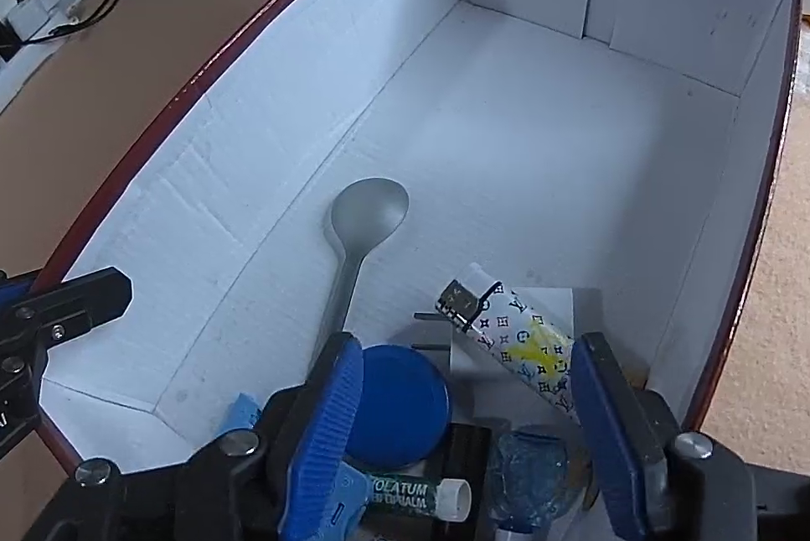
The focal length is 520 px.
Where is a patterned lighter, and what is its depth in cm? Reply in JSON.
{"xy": [522, 341], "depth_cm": 17.7}
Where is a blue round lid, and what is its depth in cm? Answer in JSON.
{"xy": [399, 405], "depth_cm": 18.6}
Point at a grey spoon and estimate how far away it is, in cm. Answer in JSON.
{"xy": [366, 215], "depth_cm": 23.8}
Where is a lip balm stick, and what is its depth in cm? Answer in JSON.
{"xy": [412, 496], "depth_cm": 15.7}
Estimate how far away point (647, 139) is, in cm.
25.5
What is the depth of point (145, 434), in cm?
17.2
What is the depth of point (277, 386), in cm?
20.7
